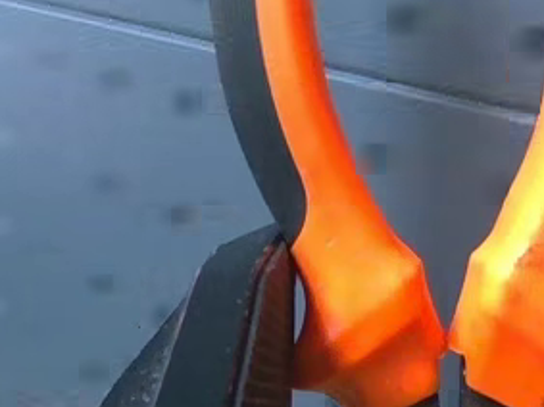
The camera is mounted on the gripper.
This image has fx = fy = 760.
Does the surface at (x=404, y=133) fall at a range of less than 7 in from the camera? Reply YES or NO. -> YES
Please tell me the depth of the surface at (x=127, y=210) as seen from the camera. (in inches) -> 6.8 in
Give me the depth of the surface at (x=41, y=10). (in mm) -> 188 mm
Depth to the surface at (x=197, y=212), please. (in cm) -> 15.9 cm
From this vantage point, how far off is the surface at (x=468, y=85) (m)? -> 0.119 m
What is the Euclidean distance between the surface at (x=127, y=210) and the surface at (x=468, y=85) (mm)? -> 86 mm
